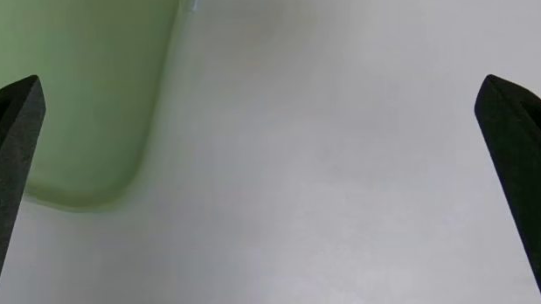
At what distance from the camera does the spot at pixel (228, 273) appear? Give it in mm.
I'd estimate 290mm.

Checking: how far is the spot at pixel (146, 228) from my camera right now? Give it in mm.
287mm.

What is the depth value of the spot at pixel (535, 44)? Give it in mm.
About 286mm.

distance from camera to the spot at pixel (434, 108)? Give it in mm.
It's about 287mm away.

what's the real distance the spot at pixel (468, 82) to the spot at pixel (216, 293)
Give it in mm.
163mm or so.

